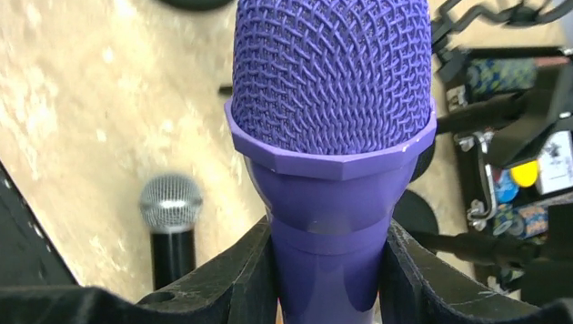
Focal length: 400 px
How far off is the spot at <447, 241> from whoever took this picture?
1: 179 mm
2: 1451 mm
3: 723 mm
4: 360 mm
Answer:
4: 360 mm
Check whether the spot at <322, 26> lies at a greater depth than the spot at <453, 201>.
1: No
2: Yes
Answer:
1: No
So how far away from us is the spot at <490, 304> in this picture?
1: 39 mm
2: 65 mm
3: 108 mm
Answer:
2: 65 mm
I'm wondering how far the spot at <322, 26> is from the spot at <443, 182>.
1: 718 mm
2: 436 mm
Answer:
2: 436 mm
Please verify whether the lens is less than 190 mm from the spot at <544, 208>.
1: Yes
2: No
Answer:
2: No
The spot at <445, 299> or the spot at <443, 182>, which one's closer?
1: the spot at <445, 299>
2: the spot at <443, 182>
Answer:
1: the spot at <445, 299>
